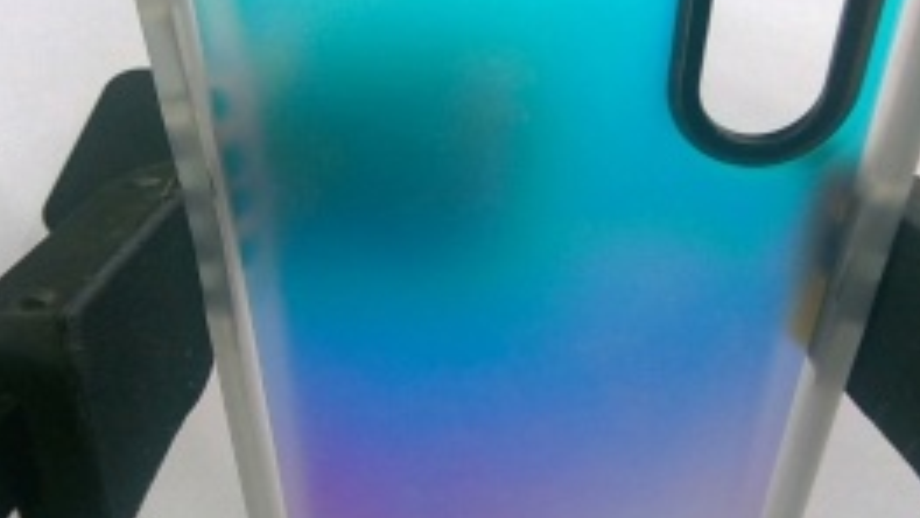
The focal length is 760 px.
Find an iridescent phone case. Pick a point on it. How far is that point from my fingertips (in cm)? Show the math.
Where the fingertips would meet: at (513, 261), depth ≈ 11.2 cm
Iridescent phone case: at (540, 278), depth ≈ 7.7 cm
Forward = object depth - fingertip depth = 7.7 - 11.2 = -3.5 cm
Right of the fingertips ≈ 0.0 cm
Down from the fingertips ≈ 0.0 cm
Distance = √(forward² + right² + down²) = √((-3.5)² + 0.0² + 0.0²) = 3.5 cm
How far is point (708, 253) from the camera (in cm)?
7.8
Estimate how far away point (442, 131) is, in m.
0.072
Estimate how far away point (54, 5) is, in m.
0.350
